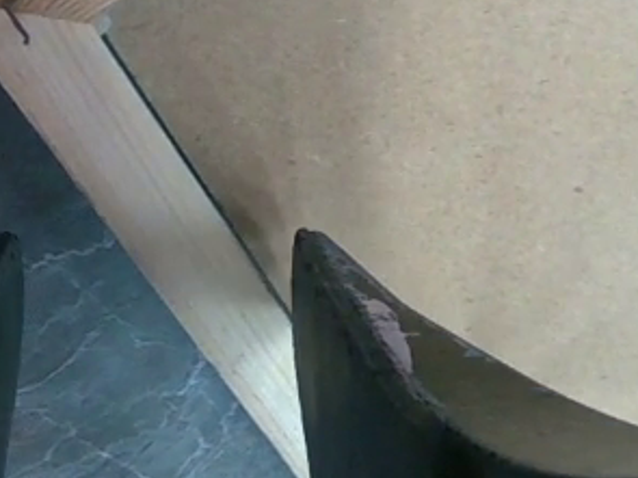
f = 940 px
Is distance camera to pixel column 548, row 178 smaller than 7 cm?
no

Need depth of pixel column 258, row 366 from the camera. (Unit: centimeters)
about 15.5 cm

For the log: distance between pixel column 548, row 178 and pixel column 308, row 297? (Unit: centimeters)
about 6.3 cm

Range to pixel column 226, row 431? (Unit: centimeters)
about 18.4 cm

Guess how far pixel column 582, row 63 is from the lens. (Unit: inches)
about 6.4 in

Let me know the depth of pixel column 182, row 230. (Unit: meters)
about 0.138 m

